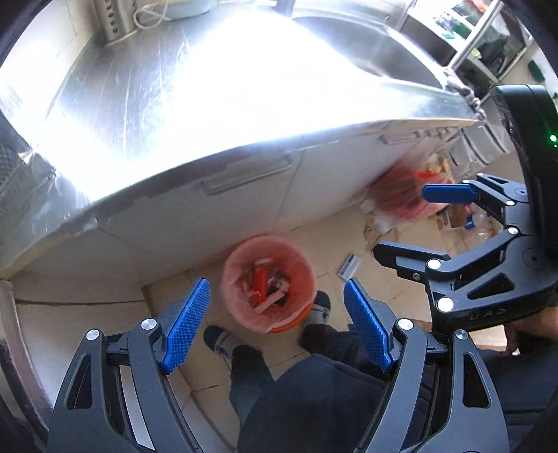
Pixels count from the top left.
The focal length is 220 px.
Camera distance of the shiny steel counter near [244, 87]? (in millimeters) Return JSON.
=> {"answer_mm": 210}
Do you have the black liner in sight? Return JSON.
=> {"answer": false}
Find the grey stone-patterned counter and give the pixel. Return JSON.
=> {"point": null}
How big is the depth gap between the surface at [429, 176] and the surface at [106, 131]? (in millimeters) Return JSON.
=> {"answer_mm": 309}
does the surface at [272, 296] sit further than 440 mm away from the lens
Return JSON.
=> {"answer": true}
